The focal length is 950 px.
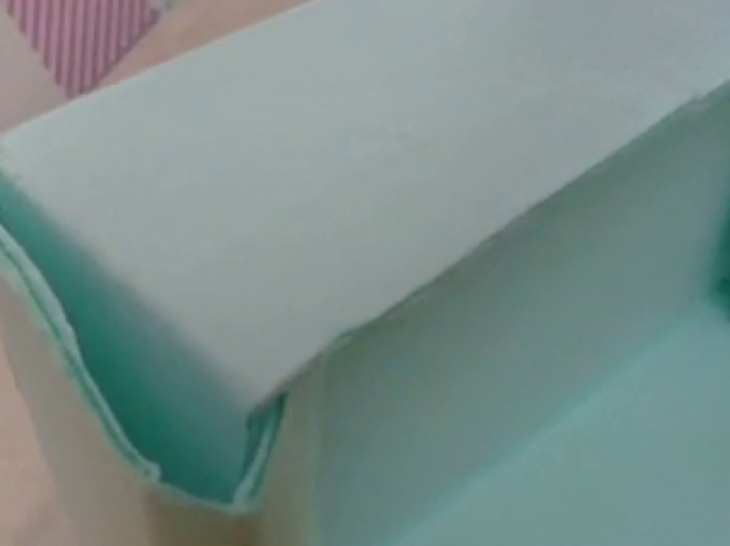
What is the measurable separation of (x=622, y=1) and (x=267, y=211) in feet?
0.174

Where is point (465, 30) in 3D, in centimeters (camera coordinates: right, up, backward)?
(1.1, 2.7, -10.7)

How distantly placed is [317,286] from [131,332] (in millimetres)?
15

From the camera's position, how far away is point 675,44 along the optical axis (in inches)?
4.08

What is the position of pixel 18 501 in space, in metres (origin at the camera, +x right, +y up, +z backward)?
(-0.132, -0.088, -0.347)

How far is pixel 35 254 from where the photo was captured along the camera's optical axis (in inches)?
3.31

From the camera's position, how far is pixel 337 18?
11.1 centimetres

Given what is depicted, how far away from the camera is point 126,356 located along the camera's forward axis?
7.5cm

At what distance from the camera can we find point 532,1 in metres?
0.112

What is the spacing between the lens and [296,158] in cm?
8.8

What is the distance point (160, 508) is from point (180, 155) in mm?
36

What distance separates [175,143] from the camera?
91 millimetres

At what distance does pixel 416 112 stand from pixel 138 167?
0.090 ft

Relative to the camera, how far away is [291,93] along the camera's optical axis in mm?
98

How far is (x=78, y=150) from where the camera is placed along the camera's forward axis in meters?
0.089

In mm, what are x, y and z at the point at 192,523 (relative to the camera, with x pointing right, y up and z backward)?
(-12, -18, -66)
